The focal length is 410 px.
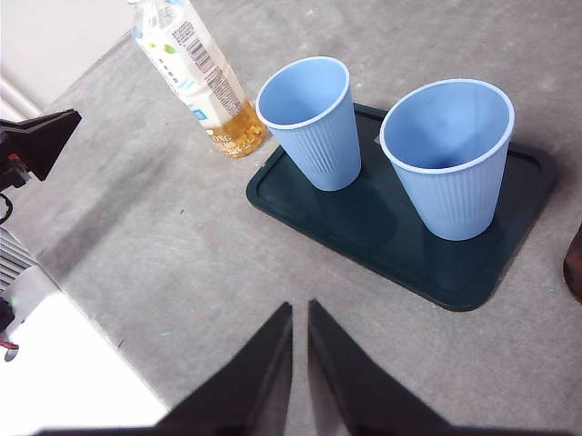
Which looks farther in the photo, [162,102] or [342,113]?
[162,102]

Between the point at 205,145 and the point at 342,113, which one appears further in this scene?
the point at 205,145

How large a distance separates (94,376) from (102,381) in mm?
13

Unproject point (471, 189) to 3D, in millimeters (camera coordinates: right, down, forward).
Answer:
(113, -18, 269)

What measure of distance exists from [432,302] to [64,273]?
0.424m

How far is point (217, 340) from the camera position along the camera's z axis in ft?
1.216

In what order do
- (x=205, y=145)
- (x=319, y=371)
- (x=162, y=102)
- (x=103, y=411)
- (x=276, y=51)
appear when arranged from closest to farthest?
(x=319, y=371)
(x=103, y=411)
(x=205, y=145)
(x=276, y=51)
(x=162, y=102)

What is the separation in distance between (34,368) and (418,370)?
0.391m

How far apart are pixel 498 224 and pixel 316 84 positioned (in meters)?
0.196

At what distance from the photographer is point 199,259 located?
1.408 feet

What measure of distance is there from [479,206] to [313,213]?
159mm

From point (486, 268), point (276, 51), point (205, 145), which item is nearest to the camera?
point (486, 268)

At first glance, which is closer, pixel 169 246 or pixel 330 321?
pixel 330 321

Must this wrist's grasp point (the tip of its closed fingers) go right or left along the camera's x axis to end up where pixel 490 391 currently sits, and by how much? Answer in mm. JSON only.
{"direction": "right", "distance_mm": 128}

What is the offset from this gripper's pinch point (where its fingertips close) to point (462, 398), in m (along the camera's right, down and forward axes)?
(0.110, 0.094, 0.157)

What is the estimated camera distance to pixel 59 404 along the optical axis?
0.395m

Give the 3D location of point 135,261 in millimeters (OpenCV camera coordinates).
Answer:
(-184, 50, 463)

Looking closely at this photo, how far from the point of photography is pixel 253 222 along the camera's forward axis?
430mm

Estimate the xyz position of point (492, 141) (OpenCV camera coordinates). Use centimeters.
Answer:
(13.5, -5.2, 28.6)

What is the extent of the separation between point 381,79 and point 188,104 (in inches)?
8.58

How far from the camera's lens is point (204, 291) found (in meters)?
0.405

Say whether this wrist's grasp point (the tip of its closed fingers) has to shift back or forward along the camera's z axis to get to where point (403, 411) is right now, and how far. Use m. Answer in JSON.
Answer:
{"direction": "back", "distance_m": 0.054}

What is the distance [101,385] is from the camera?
390mm

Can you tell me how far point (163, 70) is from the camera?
386mm

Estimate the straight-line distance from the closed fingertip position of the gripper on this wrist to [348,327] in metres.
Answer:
0.222

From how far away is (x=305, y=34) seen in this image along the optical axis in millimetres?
575

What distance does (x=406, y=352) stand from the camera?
1.007 feet
